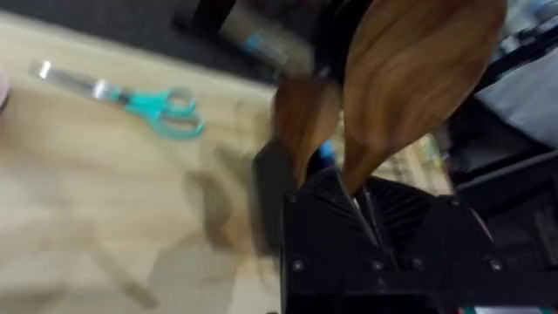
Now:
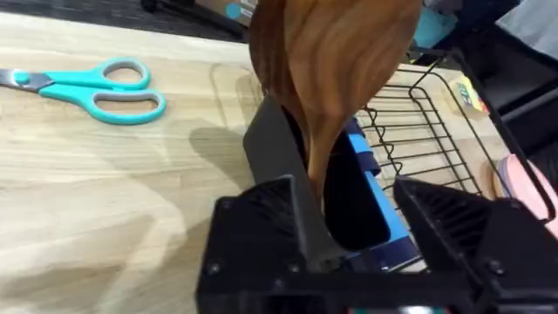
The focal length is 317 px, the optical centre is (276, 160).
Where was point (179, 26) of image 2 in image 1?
[200, 51]
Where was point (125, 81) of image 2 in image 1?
[177, 107]
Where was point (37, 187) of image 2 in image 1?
[114, 171]
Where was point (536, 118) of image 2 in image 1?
[502, 182]
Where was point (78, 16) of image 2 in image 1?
[113, 28]
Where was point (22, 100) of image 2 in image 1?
[111, 111]
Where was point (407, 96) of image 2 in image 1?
hidden
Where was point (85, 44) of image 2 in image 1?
[154, 77]
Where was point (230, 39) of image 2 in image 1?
[244, 69]
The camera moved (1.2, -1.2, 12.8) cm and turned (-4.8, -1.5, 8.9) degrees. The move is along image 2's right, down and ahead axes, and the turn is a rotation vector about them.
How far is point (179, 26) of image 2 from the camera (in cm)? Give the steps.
In image 1: (200, 51)
Lens distortion: small
Corrected for the turn = (200, 51) rotated by (4.8, 1.5, -8.9) degrees = (188, 34)
Disparity in x = 188 - 179 = 9 px, too small to triangulate
Depth by eye: about 164.0 cm
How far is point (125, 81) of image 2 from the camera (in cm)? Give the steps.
In image 1: (177, 107)
Lens distortion: small
Corrected for the turn = (177, 107) rotated by (4.8, 1.5, -8.9) degrees = (175, 95)
Disparity in x = 175 - 125 = 50 px
Pixels from centre = 175 - 276 = -101 px
Depth = (focal length * move right - pixels from centre * move ahead) / disparity = (317 * 1.2 - (-101) * 12.8) / 50 = (380.4 - (-1292.8)) / 50 = 1673.2 / 50 = 33.5 cm
